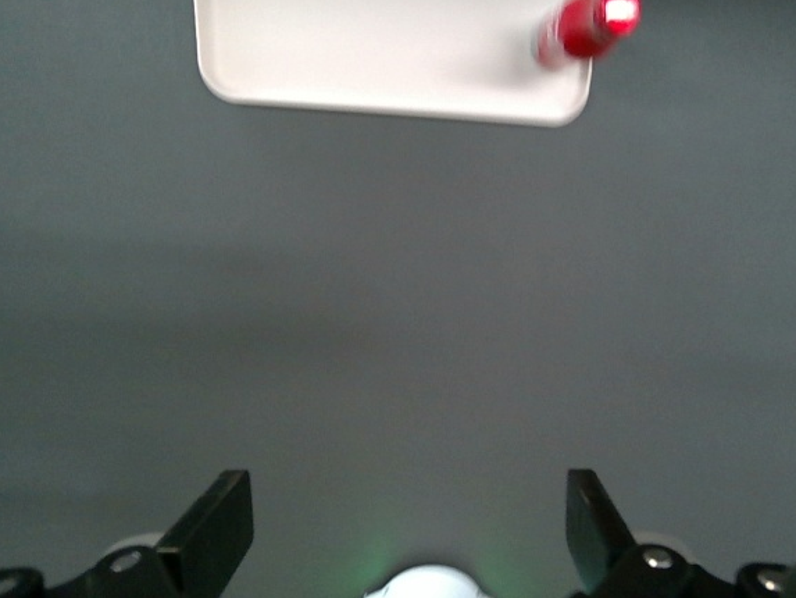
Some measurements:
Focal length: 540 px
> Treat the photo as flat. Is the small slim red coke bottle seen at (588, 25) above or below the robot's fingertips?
above
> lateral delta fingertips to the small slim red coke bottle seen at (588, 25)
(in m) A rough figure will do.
0.12 to the right
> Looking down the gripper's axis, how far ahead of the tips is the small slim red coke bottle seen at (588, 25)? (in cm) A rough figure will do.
26
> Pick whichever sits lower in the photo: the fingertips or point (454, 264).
the fingertips
